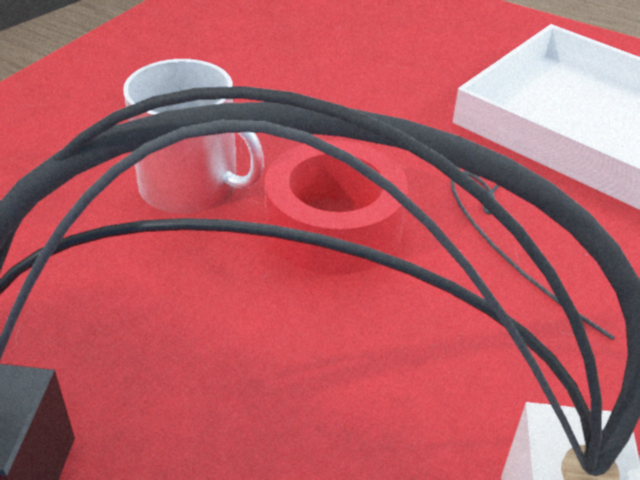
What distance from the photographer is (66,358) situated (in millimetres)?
566

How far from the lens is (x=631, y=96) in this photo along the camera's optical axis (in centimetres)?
84.1

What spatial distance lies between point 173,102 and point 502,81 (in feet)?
1.901

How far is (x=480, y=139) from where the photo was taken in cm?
78.0

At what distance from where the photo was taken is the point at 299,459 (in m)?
0.511

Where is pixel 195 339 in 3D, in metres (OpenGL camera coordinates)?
(-0.089, -0.071, -0.582)

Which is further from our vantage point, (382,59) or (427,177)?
(382,59)

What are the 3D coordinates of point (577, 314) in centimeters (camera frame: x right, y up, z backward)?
(10.5, -3.1, -33.2)

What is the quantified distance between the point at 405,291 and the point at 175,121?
0.316 m

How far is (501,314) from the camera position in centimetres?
33.7

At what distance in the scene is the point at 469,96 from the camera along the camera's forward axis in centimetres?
77.0

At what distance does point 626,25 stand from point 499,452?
9.297ft

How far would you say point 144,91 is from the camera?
0.681 m

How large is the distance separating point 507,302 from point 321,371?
15.9 centimetres

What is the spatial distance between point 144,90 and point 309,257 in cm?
20.3

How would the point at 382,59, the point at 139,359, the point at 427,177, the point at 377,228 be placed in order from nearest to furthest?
1. the point at 139,359
2. the point at 377,228
3. the point at 427,177
4. the point at 382,59

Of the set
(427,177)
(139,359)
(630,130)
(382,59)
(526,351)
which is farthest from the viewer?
(382,59)

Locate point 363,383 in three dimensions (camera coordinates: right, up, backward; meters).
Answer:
(0.030, -0.099, -0.557)

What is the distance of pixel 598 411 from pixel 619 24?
2939 millimetres

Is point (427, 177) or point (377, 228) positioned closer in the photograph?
point (377, 228)

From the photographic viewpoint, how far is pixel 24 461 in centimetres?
43.8

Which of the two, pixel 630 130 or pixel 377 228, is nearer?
pixel 377 228

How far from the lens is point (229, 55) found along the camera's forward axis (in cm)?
88.4
